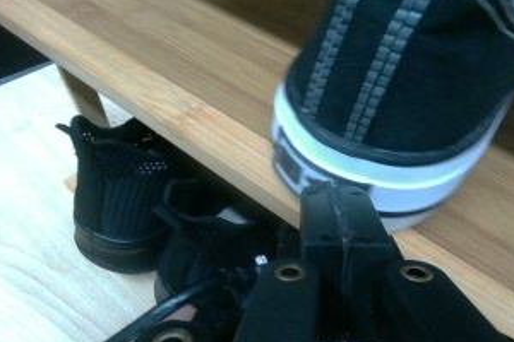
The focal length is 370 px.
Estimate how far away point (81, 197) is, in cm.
25.1
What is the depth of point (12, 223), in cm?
32.2
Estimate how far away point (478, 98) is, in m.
0.10
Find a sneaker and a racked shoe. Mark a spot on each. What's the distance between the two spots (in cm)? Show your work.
Sneaker: at (413, 65), depth ≈ 9.5 cm
Racked shoe: at (129, 161), depth ≈ 23.2 cm
Gap in the image plane ≈ 13.4 cm
Depth gap = 23.2 - 9.5 = 13.7 cm
Distance = √(gap in the image plane² + depth gap²) = √(13.4² + 13.7²) = 19.2 cm
